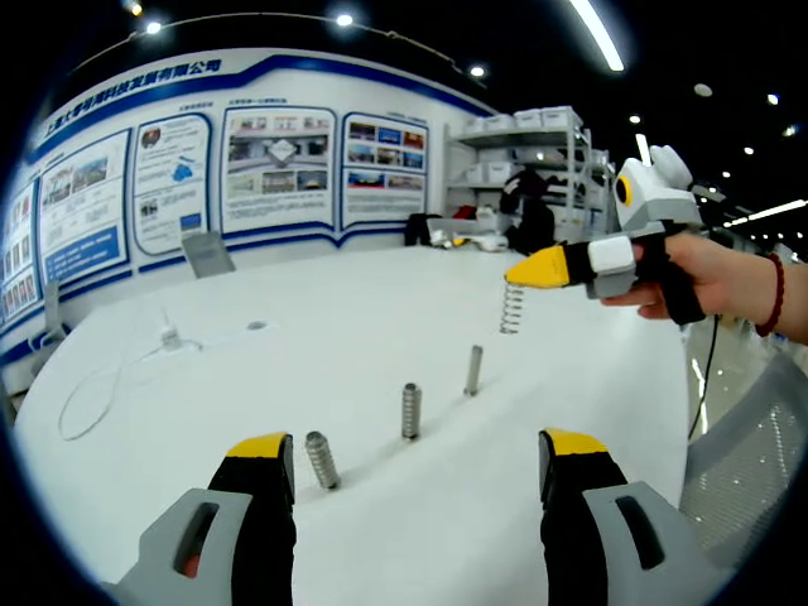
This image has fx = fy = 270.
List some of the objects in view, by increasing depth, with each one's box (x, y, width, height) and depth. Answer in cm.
- metal rod: [465, 345, 19, 51]; 27.5 cm
- grey chair: [182, 231, 54, 48]; 111.7 cm
- white storage box: [542, 106, 41, 25]; 166.3 cm
- white storage box: [514, 109, 29, 21]; 183.9 cm
- white storage box: [485, 114, 31, 17]; 209.9 cm
- white storage box: [487, 162, 28, 21]; 235.1 cm
- white storage box: [463, 117, 23, 18]; 238.8 cm
- metal shelving unit: [444, 107, 170, 118]; 243.1 cm
- white storage box: [466, 164, 21, 19]; 258.0 cm

